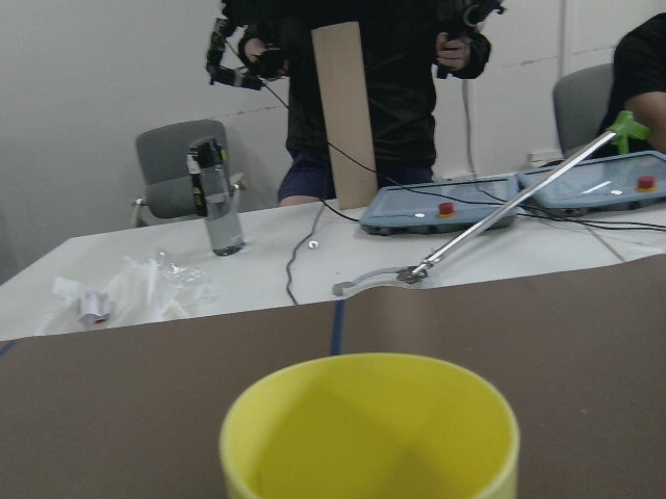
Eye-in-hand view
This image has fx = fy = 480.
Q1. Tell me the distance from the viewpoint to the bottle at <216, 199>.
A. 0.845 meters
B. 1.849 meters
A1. A

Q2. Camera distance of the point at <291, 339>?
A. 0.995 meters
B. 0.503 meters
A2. B

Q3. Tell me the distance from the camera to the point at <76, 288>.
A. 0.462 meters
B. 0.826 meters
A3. B

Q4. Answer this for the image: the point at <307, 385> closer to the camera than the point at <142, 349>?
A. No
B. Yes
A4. B

